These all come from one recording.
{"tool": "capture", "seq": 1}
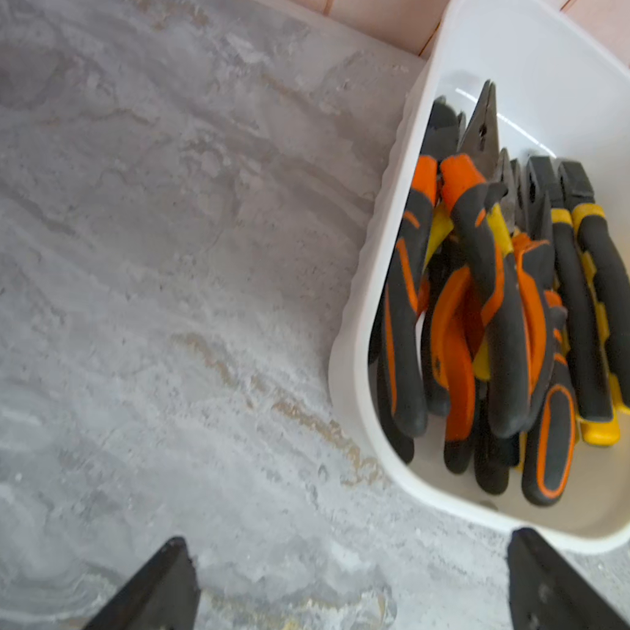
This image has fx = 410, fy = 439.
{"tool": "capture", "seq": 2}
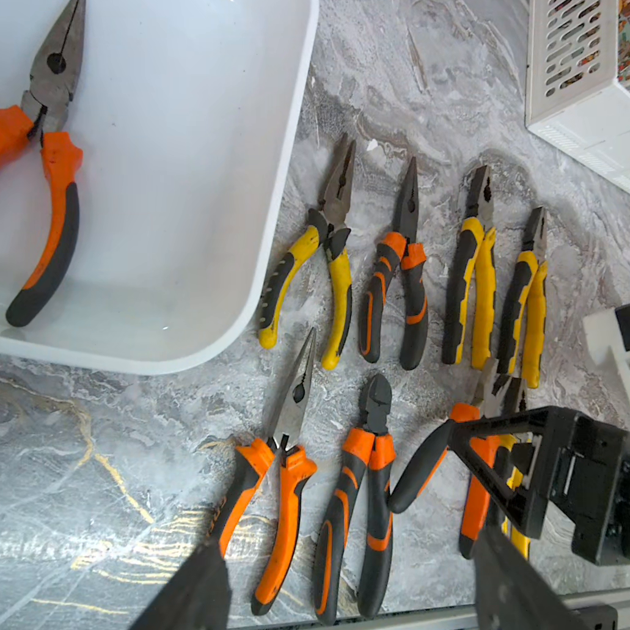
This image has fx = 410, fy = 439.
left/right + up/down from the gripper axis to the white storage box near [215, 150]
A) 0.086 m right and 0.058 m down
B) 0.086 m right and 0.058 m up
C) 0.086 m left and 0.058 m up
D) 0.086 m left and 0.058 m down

C)

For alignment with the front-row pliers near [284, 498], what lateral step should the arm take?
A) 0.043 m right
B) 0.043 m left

B)

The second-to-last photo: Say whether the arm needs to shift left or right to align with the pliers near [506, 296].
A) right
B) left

A)

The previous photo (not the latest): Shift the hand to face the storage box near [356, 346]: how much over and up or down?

0.001 m right and 0.013 m up.

